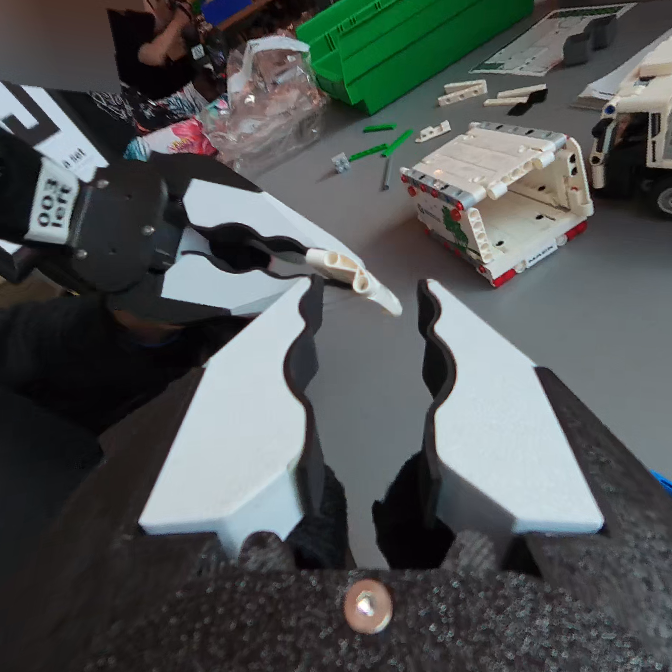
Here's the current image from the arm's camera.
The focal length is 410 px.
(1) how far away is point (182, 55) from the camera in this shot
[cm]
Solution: 243.0 cm
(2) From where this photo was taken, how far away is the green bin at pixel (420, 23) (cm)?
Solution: 47.8 cm
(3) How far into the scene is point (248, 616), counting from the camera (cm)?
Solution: 5.1 cm
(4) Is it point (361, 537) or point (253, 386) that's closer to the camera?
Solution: point (253, 386)
